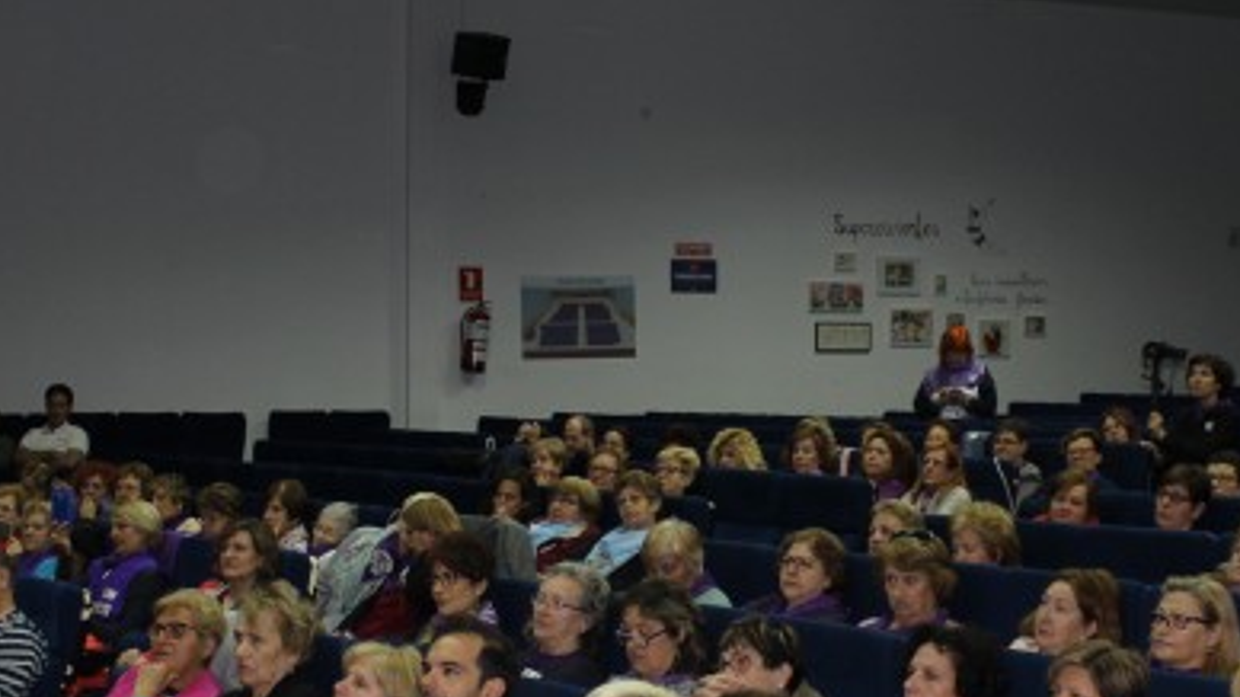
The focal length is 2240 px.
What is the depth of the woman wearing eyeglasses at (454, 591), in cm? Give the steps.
Opposite edges: (472, 533), (426, 639)
Real span: about 32.8 cm
Apparent span = sqrt((472 - 426)^2 + (639 - 533)^2) = 116 px
Depth = focal length * real span / apparent span = 2240 * 32.8 / 116 = 633.4 cm
